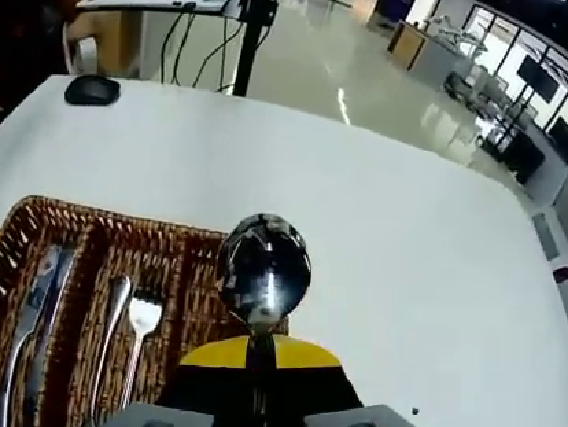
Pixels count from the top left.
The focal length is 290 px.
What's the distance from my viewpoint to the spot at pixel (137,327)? 19.8 cm
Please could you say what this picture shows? The picture shows a gripper holding a metal spoon above a white table, beside a woven basket of cutlery in an office-like room.
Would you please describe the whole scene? A gripper with black and yellow parts is holding a shiny metal spoon over a white table. On the left of the table is a brown woven basket with compartments containing metal cutlery, and a black computer mouse lies behind it. Beyond the table is an indoor space with a glossy floor, cables, desks and large windows.
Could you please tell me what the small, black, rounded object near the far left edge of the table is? It is a computer mouse.
